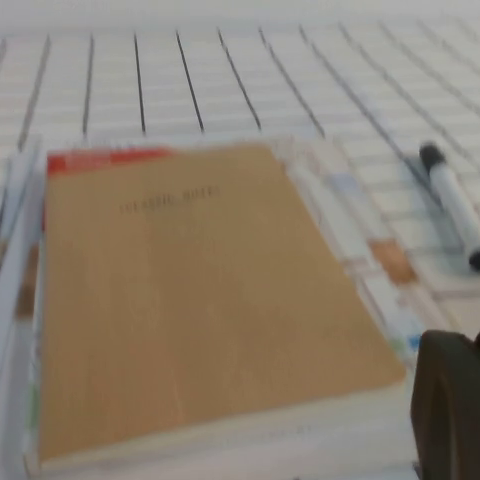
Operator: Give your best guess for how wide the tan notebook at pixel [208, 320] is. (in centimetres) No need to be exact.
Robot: 13
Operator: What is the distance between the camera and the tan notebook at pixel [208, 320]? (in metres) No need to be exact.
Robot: 0.26
